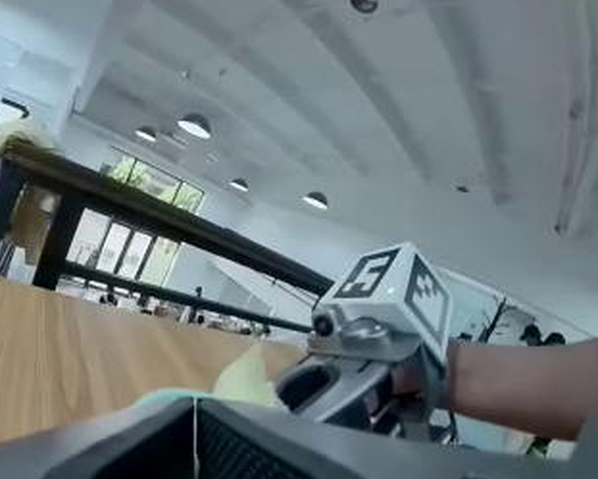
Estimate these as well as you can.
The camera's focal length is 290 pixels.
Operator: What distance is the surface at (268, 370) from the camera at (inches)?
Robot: Roughly 26.6 inches from the viewpoint.
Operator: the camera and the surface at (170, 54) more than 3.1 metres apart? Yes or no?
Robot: Yes.
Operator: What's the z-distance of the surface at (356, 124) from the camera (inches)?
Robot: I'd estimate 186.5 inches.
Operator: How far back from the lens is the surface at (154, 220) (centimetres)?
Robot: Estimated at 63.2 centimetres.
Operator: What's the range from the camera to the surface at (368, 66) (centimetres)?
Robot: About 349.5 centimetres from the camera.
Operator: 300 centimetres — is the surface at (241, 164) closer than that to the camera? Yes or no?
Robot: No.
